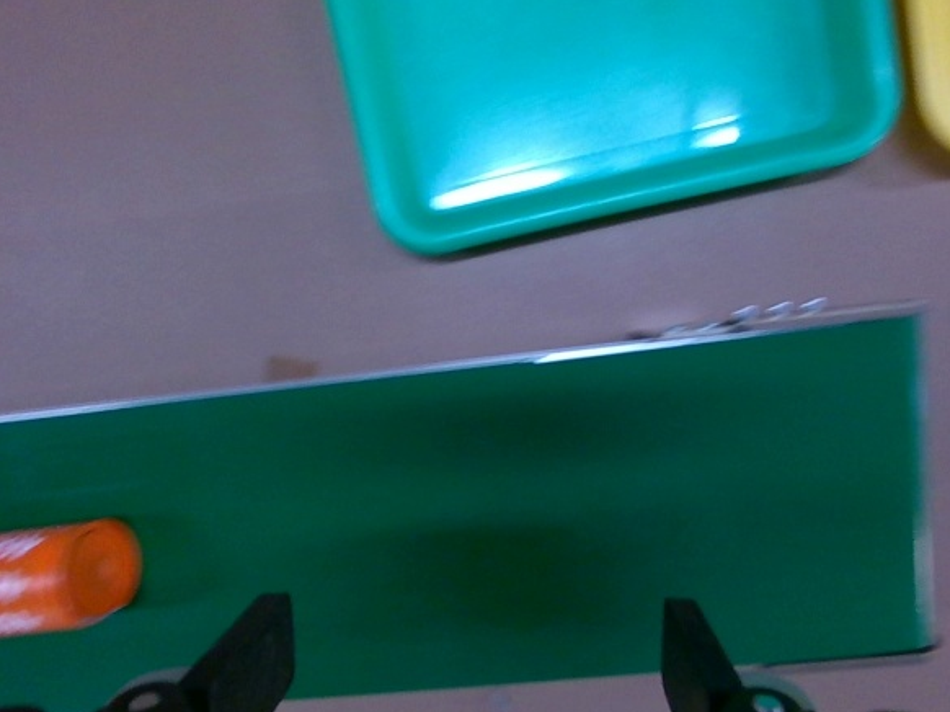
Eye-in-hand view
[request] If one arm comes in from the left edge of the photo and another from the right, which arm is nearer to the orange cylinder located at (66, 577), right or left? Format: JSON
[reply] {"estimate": "left"}
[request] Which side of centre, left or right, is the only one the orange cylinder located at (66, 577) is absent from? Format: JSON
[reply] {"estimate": "right"}
